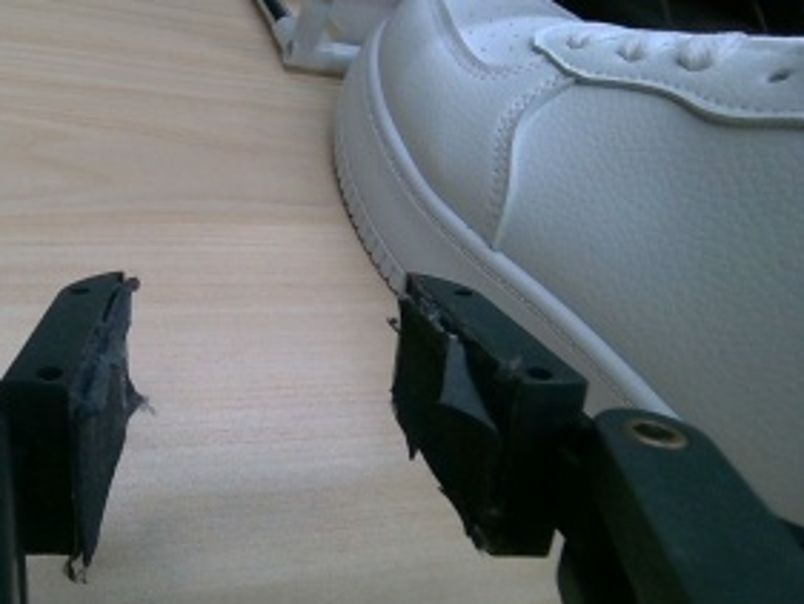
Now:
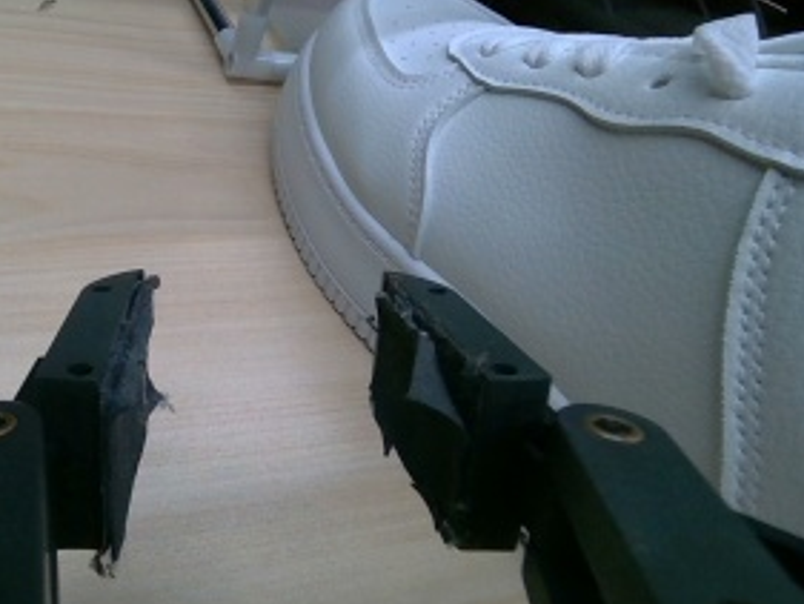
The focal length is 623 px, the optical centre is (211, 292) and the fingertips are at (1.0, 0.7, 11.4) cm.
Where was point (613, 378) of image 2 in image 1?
[718, 376]
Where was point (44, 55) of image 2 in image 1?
[103, 33]
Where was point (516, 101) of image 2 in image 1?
[610, 93]
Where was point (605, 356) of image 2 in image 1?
[708, 354]
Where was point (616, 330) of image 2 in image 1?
[723, 327]
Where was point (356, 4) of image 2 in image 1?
out of view
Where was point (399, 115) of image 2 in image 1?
[480, 105]
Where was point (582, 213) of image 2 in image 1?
[685, 207]
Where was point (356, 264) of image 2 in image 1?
[427, 254]
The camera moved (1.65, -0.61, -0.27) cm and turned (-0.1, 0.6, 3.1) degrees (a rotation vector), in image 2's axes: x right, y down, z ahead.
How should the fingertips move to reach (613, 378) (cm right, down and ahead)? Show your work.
Same point in image 1: (718, 376)
Lens distortion: small
Without the rotation = (718, 376) rotated by (0.1, -0.6, -3.1) degrees = (711, 347)
Parallax in x = 711 - 613 = 98 px
Pixels from centre = 711 - 211 = 500 px
Depth = (focal length * move right - pixels from centre * move ahead) / parallax = (623 * 1.65 - 500 * (-0.27)) / 98 = (1027.95 - (-135)) / 98 = 1162.95 / 98 = 11.9 cm
Right of the camera = (x - centre x) * depth / focal length = (613 - 211) * 11.9 / 623 = 7.7 cm
Down from the camera = (y - centre y) * depth / focal length = (378 - 292) * 11.9 / 623 = 1.6 cm
Offset = (right, down, depth) - fingertips = (7.7, 1.6, 11.9) - (1.0, 0.7, 11.4) = (6.7, 0.9, 0.5) cm
Between the fingers? no
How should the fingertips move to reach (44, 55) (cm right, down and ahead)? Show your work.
Same point in image 1: (103, 33)
Lens distortion: small
Without the rotation = (103, 33) rotated by (0.1, -0.6, -3.1) degrees = (82, 38)
Parallax in x = 82 - 44 = 38 px
Pixels from centre = 82 - 211 = -129 px
Depth = (focal length * move right - pixels from centre * move ahead) / parallax = (623 * 1.65 - (-129) * (-0.27)) / 38 = (1027.95 - 34.83) / 38 = 993.12 / 38 = 26.1 cm
Right of the camera = (x - centre x) * depth / focal length = (44 - 211) * 26.1 / 623 = -7.0 cm
Down from the camera = (y - centre y) * depth / focal length = (55 - 292) * 26.1 / 623 = -9.9 cm
Offset = (right, down, depth) - fingertips = (-7.0, -9.9, 26.1) - (1.0, 0.7, 11.4) = (-8.0, -10.6, 14.7) cm
Between the fingers? no
